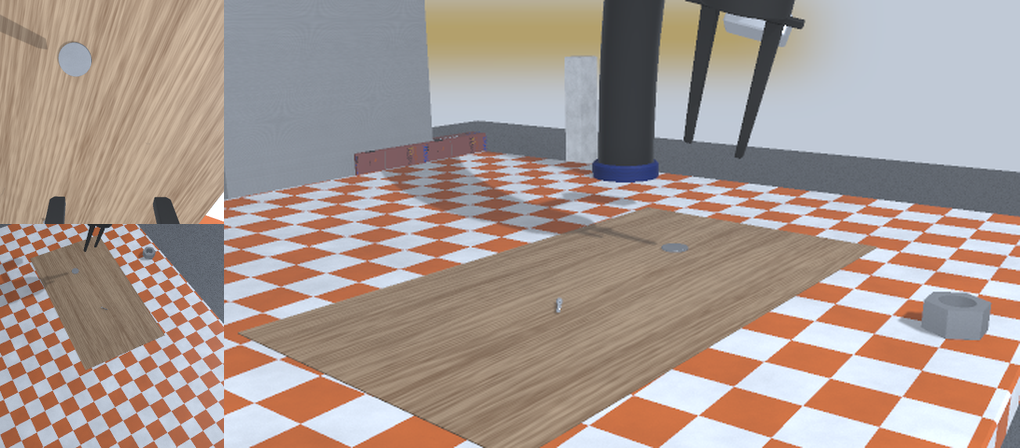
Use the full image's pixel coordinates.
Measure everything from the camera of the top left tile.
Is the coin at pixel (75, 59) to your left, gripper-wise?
Yes.
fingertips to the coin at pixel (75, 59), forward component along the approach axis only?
11.1 centimeters.
